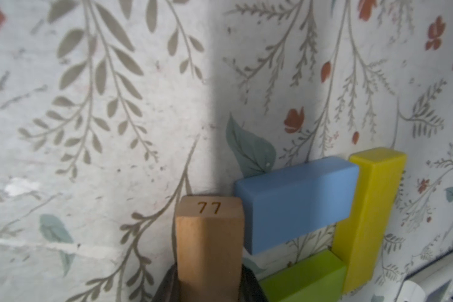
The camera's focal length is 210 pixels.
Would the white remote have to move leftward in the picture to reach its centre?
yes

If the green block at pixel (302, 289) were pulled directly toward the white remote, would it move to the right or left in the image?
right

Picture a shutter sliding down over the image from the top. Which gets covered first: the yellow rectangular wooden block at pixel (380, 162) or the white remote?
the yellow rectangular wooden block

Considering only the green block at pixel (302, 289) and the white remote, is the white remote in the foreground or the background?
the background

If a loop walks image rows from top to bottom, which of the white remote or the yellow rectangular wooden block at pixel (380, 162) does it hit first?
the yellow rectangular wooden block

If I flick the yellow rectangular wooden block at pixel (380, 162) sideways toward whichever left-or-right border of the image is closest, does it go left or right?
right

